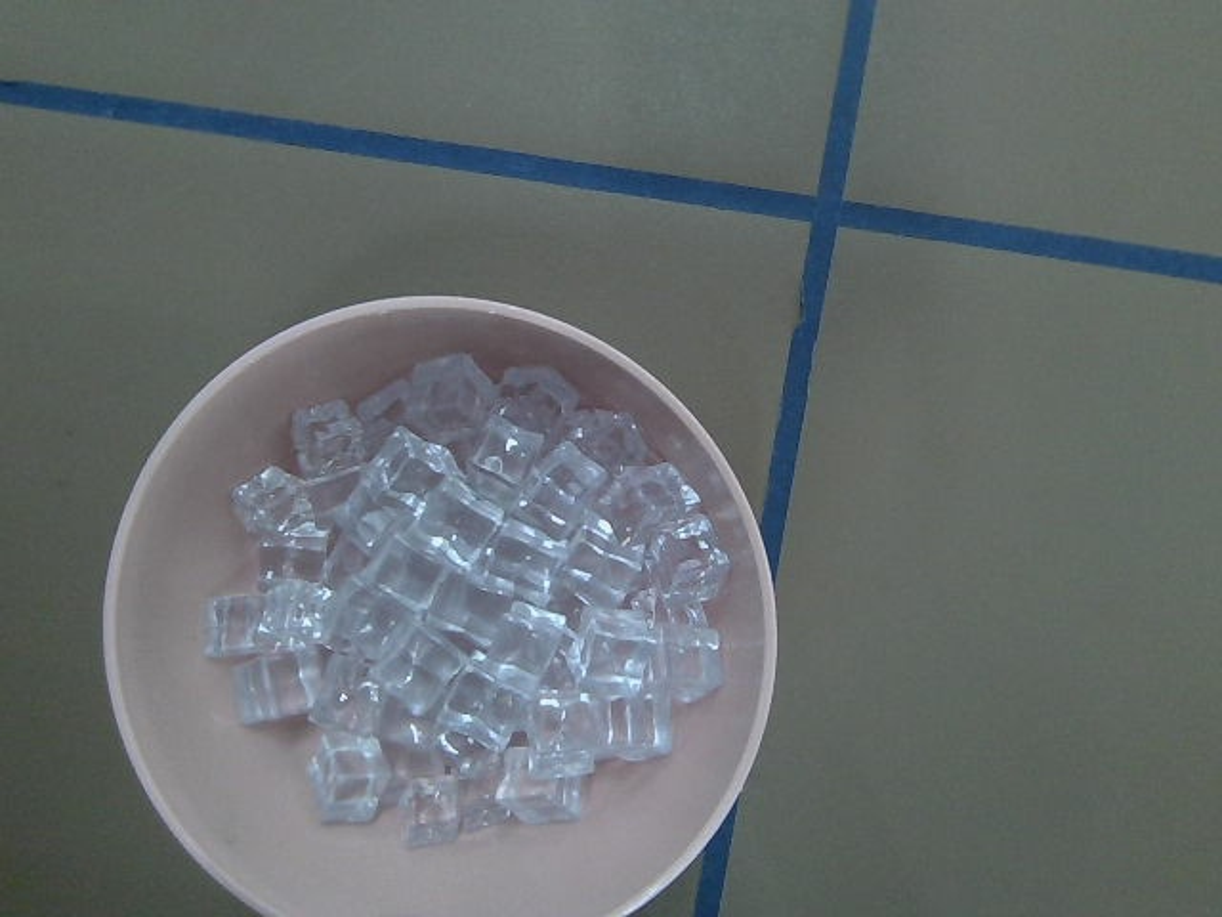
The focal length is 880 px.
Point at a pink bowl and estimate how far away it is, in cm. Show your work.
Location: (226, 784)
Endpoints: (105, 606), (774, 606)
Apparent span = 774 − 105 = 669 px
Physical span ≈ 20.0 cm
Depth = focal length × physical span ÷ apparent span = 880 × 20.0 ÷ 669 = 26.3 cm
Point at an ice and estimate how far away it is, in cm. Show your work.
Location: (350, 772)
Endpoints: (348, 736), (348, 822)
Apparent span = 822 − 736 = 86 px
Physical span ≈ 2.9 cm
Depth = focal length × physical span ÷ apparent span = 880 × 2.9 ÷ 86 = 29.7 cm
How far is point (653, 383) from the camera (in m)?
0.256
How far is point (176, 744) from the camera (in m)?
0.282
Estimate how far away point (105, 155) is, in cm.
35.7
